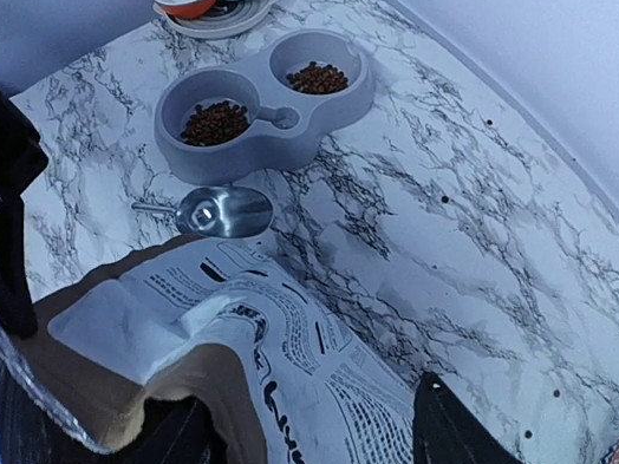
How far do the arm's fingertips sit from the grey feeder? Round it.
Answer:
approximately 17 inches
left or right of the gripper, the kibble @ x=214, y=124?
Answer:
left
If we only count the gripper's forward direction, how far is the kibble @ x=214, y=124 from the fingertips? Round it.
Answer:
approximately 17 inches
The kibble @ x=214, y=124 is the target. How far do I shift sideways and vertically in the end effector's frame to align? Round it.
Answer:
left by 5 inches; down by 2 inches
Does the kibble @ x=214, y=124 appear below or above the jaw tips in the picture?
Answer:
above
